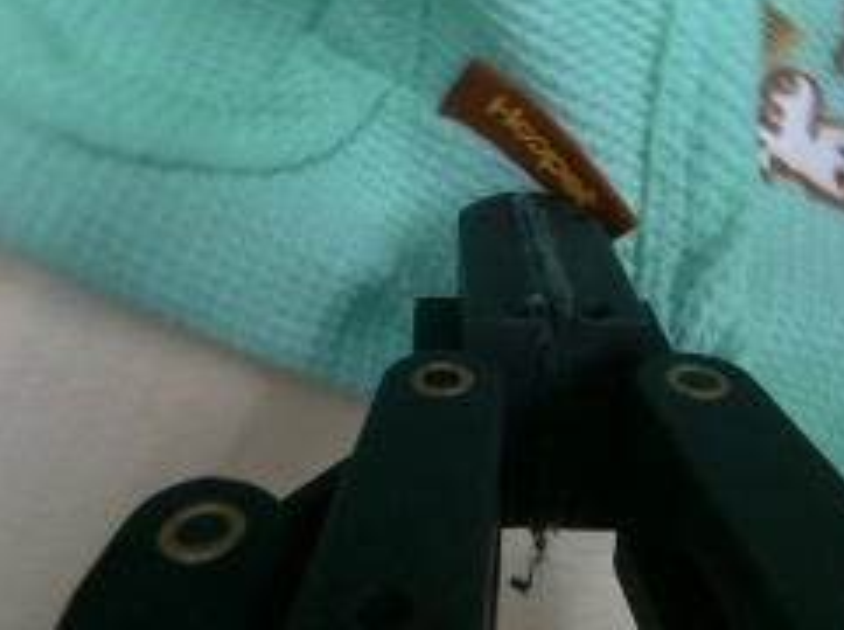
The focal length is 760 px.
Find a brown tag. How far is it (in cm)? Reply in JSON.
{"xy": [530, 145], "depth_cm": 9.8}
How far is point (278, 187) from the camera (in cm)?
9.1
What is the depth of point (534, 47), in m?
0.097
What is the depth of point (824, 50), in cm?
11.6
